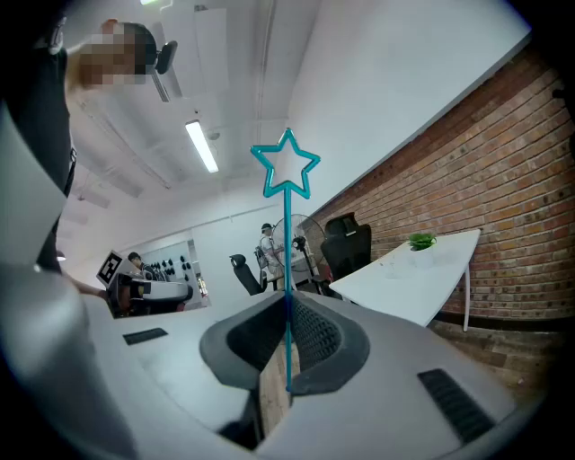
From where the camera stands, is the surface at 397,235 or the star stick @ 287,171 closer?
surface at 397,235

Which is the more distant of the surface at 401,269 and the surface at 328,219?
surface at 328,219

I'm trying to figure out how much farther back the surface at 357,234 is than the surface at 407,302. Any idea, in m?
0.77

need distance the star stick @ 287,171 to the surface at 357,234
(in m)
2.28

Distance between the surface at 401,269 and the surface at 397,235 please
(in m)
0.64

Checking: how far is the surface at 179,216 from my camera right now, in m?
2.89

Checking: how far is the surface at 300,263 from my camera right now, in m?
1.98

